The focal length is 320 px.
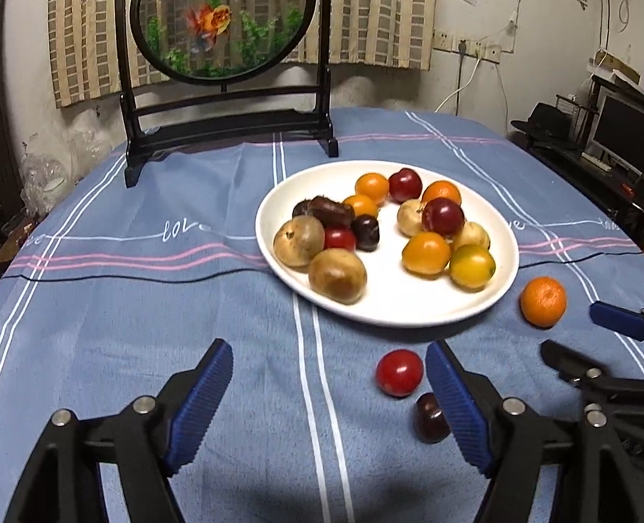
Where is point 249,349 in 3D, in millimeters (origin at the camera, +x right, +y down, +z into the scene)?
(-52, 63, 216)

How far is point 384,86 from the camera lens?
106.4 centimetres

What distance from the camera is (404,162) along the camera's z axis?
0.461 m

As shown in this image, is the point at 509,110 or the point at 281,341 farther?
the point at 509,110

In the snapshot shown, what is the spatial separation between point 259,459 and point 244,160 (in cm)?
42.3

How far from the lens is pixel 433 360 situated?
0.106 m

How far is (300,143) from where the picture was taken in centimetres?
53.6

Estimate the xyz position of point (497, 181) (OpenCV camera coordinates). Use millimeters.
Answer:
(270, -123, 420)

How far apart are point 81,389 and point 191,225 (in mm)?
195

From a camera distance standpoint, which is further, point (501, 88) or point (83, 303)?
point (501, 88)

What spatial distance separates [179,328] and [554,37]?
1.772 metres

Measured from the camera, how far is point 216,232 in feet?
1.022

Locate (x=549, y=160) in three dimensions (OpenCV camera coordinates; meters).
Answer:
(0.928, -0.411, 0.990)

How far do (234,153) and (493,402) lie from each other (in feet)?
1.681

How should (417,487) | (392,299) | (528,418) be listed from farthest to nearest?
1. (392,299)
2. (417,487)
3. (528,418)

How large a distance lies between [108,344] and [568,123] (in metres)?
1.530

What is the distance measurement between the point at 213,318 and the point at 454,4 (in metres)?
1.364

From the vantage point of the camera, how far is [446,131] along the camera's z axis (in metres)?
0.568

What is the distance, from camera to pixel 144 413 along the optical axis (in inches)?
2.61

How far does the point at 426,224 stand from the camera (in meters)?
0.270

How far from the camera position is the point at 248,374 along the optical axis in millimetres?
200

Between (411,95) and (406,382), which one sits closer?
(406,382)

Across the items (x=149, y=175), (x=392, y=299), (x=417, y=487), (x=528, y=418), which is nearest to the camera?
(x=528, y=418)
